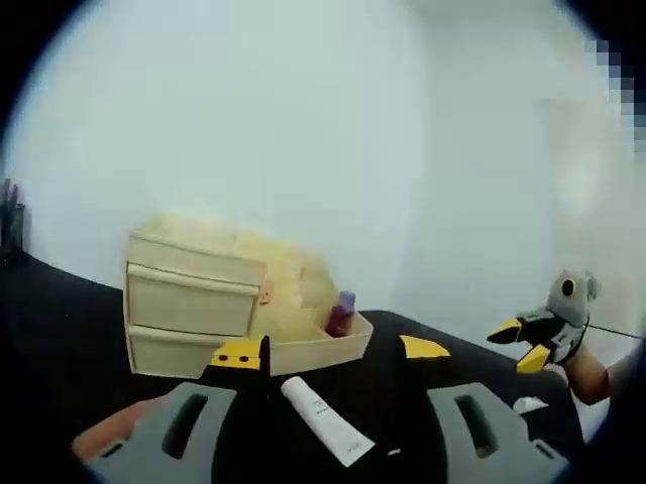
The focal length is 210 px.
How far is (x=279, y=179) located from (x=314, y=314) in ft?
0.879

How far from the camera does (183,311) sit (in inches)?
6.00

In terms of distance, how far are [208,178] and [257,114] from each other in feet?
0.533

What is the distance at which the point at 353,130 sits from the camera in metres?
0.514

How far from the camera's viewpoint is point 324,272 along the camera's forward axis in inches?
17.76

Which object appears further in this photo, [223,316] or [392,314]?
[392,314]

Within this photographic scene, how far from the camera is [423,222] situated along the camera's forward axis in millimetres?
699

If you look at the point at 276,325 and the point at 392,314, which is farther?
the point at 392,314

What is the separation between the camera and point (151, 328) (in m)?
0.133

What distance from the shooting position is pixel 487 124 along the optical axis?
0.518 m

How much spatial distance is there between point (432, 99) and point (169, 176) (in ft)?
3.306

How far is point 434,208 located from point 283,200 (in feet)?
1.733

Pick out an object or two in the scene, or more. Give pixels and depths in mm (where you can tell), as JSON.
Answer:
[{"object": "cream drawer organiser", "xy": [198, 318], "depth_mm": 163}, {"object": "white cosmetic tube", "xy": [324, 435]}, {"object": "black table", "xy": [61, 322]}, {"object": "purple bottle", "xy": [340, 314], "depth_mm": 327}]

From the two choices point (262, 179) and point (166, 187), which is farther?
point (262, 179)

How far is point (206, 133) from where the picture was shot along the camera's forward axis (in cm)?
30.5

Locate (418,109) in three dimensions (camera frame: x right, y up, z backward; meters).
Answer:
(0.382, 0.552, -0.700)

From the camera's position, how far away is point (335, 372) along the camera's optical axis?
271 millimetres

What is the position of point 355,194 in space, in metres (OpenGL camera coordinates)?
(0.078, 0.128, -0.554)
